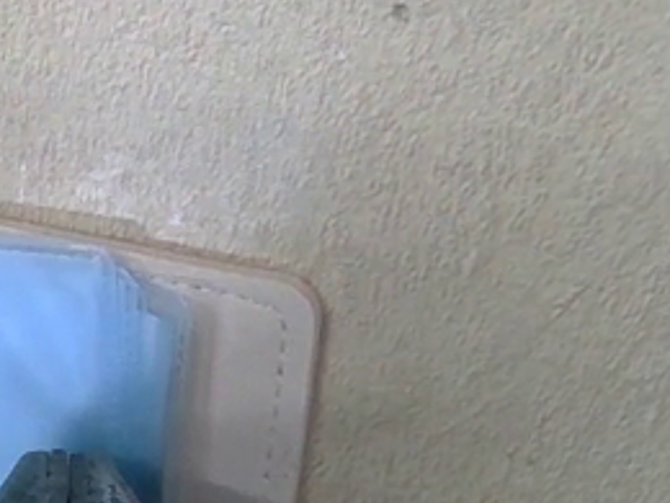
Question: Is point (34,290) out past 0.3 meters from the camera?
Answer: no

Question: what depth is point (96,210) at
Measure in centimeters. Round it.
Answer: 14 centimeters

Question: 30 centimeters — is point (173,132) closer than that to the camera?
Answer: yes

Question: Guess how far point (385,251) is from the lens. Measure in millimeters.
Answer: 132 millimeters

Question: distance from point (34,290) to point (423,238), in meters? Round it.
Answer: 0.05 meters

